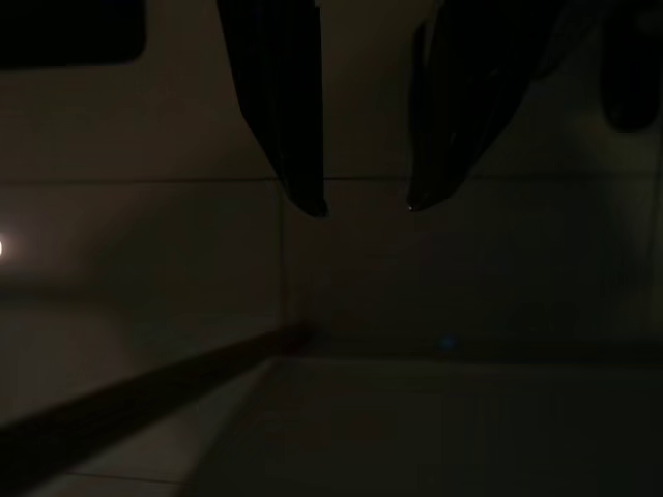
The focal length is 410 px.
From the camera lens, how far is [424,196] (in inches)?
3.96

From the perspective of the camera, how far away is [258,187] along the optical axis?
0.72 metres

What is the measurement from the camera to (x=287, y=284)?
2.412ft

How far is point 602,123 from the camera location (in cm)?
60.2

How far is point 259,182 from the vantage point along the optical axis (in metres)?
0.72

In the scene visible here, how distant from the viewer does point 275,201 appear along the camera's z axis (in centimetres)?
71.8

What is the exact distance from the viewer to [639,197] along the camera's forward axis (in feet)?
2.02

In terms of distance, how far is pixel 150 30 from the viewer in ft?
2.35

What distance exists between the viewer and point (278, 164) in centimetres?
8.1
